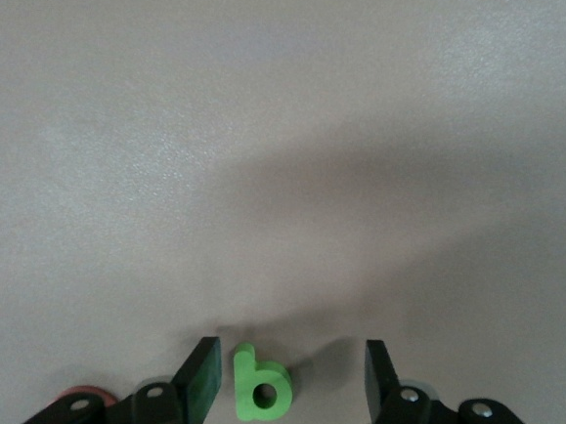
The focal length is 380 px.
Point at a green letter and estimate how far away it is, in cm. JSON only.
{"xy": [252, 375], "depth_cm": 15.9}
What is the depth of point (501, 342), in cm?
17.2
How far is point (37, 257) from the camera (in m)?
0.16
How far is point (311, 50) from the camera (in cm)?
15.0
